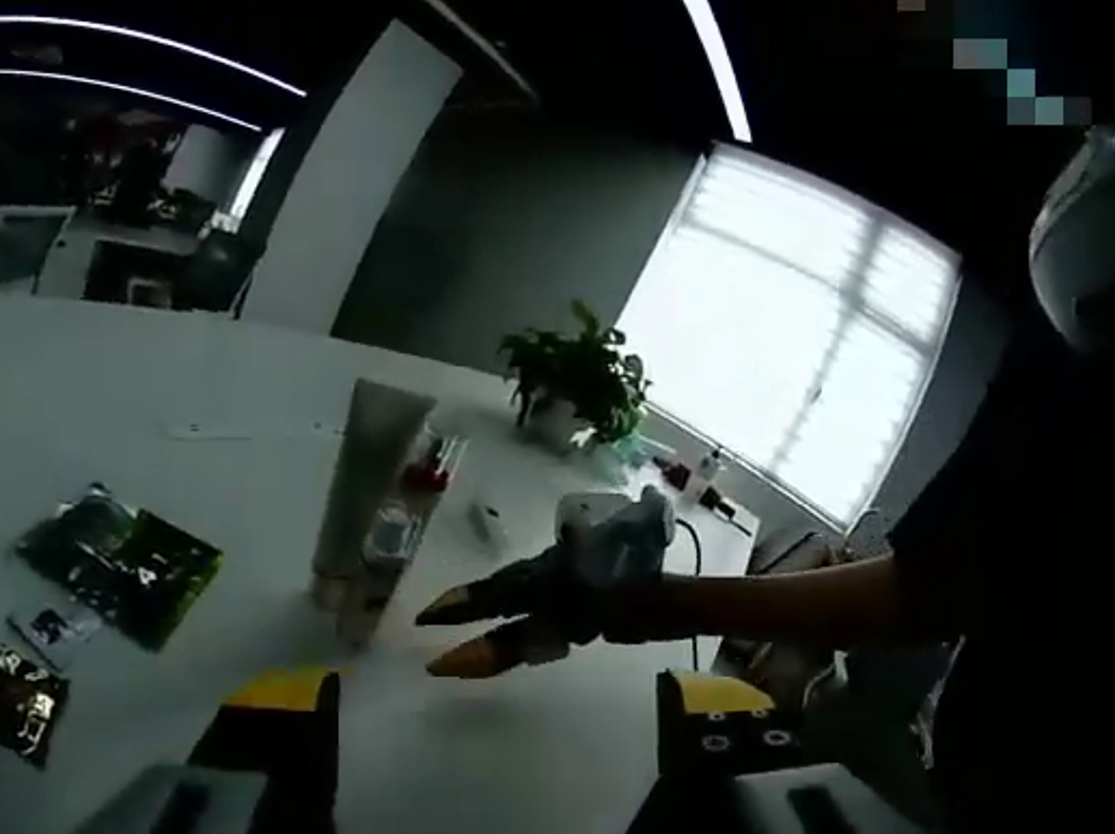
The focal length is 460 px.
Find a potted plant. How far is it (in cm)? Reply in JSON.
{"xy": [576, 382], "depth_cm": 107.9}
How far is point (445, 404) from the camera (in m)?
1.054
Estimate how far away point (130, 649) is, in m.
0.201
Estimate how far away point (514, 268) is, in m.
2.882
